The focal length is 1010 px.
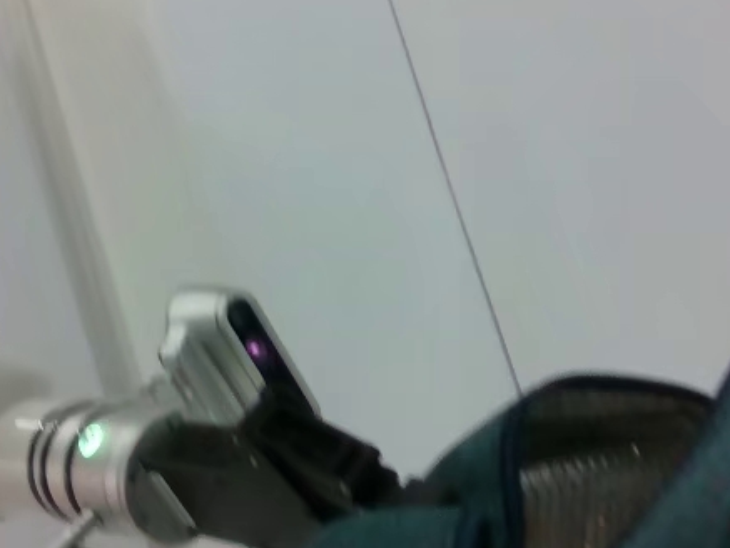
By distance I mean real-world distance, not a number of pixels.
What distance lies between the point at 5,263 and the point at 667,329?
102.1 centimetres

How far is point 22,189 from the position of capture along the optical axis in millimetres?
1405

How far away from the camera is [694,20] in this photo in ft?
1.92

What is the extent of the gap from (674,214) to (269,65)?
1.394 feet

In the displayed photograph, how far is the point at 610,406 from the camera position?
1.014 ft

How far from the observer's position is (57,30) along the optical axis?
4.137ft

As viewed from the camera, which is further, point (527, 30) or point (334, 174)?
point (334, 174)

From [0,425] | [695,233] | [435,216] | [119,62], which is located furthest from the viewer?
[119,62]

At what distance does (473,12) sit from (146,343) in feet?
2.33

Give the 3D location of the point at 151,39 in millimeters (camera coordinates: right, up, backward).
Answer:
(-226, 248, -1074)

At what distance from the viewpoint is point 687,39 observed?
59.1 cm

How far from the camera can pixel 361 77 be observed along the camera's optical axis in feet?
2.69

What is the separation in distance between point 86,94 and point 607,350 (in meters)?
0.79

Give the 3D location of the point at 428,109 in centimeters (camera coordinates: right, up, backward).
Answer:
(4.7, 12.3, -76.9)

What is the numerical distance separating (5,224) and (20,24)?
0.27 meters

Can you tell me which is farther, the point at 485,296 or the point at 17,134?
the point at 17,134

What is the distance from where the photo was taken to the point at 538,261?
0.72 metres

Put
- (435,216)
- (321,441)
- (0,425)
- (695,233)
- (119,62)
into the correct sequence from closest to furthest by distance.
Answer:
(321,441)
(0,425)
(695,233)
(435,216)
(119,62)

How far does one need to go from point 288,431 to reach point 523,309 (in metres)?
0.41

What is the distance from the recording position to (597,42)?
63.7cm

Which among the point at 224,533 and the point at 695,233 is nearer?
the point at 224,533

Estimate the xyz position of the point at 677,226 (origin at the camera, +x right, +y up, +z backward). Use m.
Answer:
(0.187, 0.028, -0.623)

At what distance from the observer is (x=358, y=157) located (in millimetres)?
846
